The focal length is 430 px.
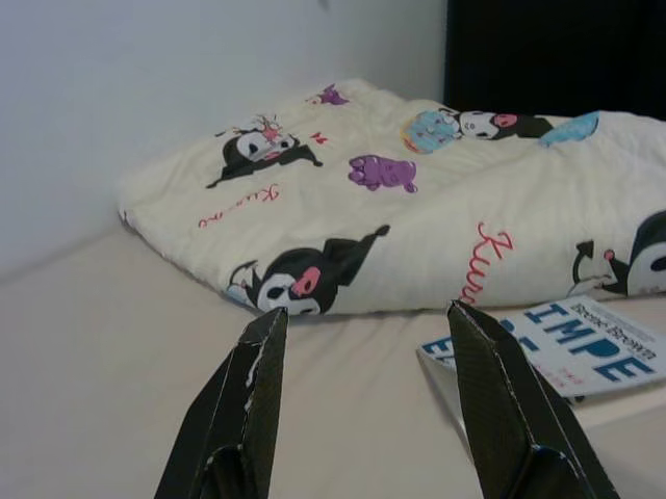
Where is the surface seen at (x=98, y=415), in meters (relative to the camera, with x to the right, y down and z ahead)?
(-0.250, 0.175, 0.447)

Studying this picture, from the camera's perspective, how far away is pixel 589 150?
0.549 metres

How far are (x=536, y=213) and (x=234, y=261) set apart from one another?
37.6 centimetres

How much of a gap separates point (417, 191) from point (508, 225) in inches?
7.56

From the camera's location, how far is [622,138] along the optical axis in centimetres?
54.6

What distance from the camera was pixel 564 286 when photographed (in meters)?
0.460

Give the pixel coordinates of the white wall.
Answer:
(156, 103)

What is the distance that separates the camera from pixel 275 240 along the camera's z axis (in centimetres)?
57.7

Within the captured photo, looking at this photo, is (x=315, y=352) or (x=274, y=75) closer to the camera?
(x=315, y=352)

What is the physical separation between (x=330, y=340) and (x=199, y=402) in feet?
1.387

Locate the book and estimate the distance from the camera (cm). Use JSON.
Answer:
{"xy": [562, 348], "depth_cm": 40.0}

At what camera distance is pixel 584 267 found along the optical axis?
45.0 centimetres

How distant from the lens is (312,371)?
0.457 m

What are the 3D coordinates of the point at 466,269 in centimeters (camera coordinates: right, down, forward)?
(14.1, 2.3, 46.1)

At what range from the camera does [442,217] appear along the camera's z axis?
1.577ft

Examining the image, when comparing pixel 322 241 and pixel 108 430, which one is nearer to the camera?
pixel 108 430

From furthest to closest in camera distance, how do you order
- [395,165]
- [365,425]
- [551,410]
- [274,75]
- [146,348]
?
[274,75]
[395,165]
[146,348]
[365,425]
[551,410]

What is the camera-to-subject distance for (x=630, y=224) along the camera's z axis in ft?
1.456

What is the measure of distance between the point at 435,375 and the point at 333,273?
151 mm

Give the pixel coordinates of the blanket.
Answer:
(417,209)
